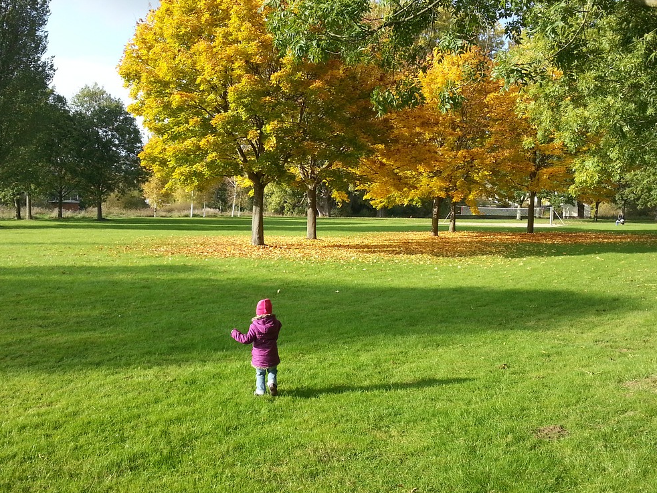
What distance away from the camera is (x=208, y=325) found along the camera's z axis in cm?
862

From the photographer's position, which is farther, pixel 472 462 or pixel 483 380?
pixel 483 380

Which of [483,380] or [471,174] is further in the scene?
[471,174]

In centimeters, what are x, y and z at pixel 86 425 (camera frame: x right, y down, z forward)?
(-211, 156, 469)

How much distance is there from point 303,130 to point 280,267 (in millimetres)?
6192

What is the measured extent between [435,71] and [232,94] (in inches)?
380

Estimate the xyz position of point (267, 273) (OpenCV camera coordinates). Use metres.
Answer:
(-1.64, 0.73, 14.73)

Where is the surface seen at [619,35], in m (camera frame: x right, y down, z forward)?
(5.14, -3.72, 9.78)

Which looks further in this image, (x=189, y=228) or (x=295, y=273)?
(x=189, y=228)

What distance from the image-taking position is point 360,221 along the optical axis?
54077 mm

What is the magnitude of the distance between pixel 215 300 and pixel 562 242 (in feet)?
73.5

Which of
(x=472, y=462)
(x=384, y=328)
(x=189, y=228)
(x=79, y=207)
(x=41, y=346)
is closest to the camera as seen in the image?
(x=472, y=462)

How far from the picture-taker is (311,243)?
968 inches

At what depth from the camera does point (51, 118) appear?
4133 cm

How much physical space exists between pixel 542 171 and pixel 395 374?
25240 millimetres

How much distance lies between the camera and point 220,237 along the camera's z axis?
93.0 feet

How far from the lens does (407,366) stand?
6.60m

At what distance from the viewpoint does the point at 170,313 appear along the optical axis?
30.9 feet

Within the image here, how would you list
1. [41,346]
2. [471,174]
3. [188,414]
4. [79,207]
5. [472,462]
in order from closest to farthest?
[472,462] < [188,414] < [41,346] < [471,174] < [79,207]

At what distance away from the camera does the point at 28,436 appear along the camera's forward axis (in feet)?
14.6

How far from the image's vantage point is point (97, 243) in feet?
77.6

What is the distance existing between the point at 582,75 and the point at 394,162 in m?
11.3

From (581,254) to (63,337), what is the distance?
19.4 meters
